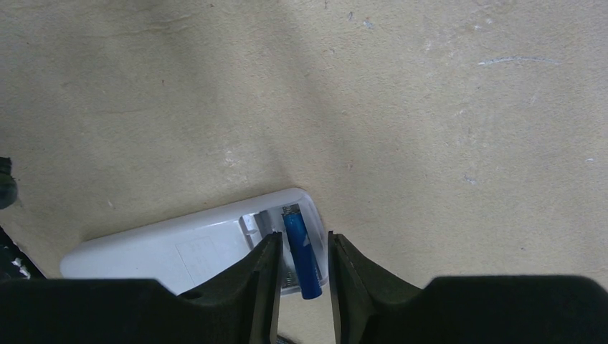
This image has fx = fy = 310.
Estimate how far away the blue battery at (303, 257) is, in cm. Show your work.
Real size ≈ 4.6 cm
Opposite edges: (290, 205), (314, 297)
Apparent size = √((314 - 290)² + (297 - 205)²) = 95 px
Distance from the camera = focal length · real size / apparent size = 310 · 4.6 / 95 = 15.0 cm
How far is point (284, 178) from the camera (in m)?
0.16
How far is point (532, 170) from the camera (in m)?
0.15
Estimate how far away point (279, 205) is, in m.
0.14
